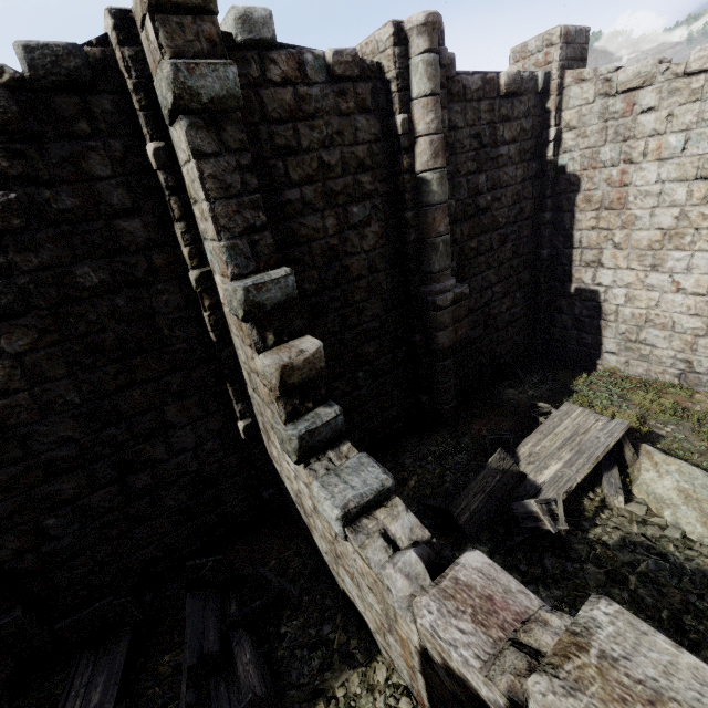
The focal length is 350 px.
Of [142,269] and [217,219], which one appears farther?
[142,269]

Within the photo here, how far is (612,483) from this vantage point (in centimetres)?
617

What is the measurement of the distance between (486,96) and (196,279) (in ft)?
24.4

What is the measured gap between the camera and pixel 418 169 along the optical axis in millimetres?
6906

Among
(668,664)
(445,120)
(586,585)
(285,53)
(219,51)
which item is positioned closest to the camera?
(668,664)

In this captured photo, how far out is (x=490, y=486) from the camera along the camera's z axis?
21.3 ft

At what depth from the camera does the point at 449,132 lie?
7.55m

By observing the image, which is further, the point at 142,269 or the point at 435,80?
the point at 435,80

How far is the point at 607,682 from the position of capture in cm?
191

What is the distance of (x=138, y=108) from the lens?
4453 millimetres

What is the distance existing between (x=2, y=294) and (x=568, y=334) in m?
12.5

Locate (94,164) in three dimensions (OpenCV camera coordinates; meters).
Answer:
(-3.34, -2.44, 4.55)

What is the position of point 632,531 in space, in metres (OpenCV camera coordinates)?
(4.37, 2.79, 5.56)

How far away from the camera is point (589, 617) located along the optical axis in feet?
7.18

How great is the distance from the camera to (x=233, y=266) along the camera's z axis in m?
4.62

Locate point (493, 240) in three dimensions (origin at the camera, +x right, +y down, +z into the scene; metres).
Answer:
(3.63, -2.94, 9.19)

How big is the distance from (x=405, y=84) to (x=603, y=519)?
325 inches

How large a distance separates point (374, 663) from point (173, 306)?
5.71 meters

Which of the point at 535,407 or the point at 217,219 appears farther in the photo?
the point at 535,407

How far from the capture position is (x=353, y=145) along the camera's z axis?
6.44m

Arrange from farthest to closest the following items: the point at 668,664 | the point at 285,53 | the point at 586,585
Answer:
the point at 285,53 > the point at 586,585 > the point at 668,664

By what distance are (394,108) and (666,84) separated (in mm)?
5720

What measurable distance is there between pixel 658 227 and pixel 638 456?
524cm
